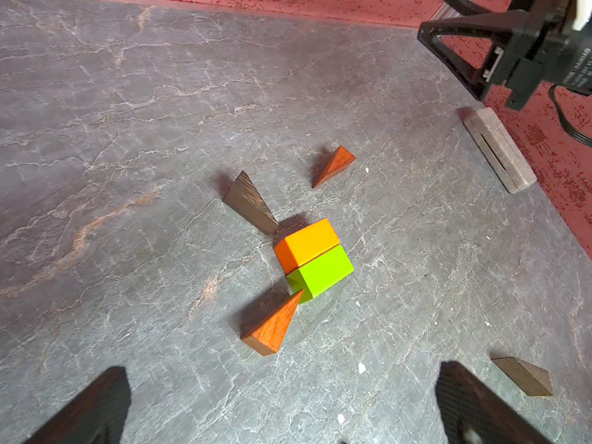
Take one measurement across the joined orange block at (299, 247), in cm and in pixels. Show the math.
Physical span ≈ 6.5 cm
Opposite edges: (279, 260), (332, 228)
Apparent span = √((332 − 279)² + (260 − 228)²) = 62 px
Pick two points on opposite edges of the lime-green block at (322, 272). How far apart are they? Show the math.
Physical span ≈ 6.6 cm
Opposite edges: (293, 290), (348, 258)
Apparent span = √((348 − 293)² + (290 − 258)²) = 64 px
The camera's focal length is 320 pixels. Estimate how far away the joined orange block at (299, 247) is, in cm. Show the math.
Distance from the camera = focal length × physical span / apparent span = 320 × 6.5 / 62 = 33.5 cm
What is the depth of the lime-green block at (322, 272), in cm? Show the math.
Distance from the camera = focal length × physical span / apparent span = 320 × 6.6 / 64 = 33.0 cm
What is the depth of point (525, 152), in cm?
70.8
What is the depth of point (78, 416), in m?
0.074
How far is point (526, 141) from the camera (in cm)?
70.2
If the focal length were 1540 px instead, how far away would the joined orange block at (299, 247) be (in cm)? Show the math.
Distance from the camera = focal length × physical span / apparent span = 1540 × 6.5 / 62 = 161.5 cm
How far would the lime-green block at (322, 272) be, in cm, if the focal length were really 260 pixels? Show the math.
Distance from the camera = focal length × physical span / apparent span = 260 × 6.6 / 64 = 26.8 cm
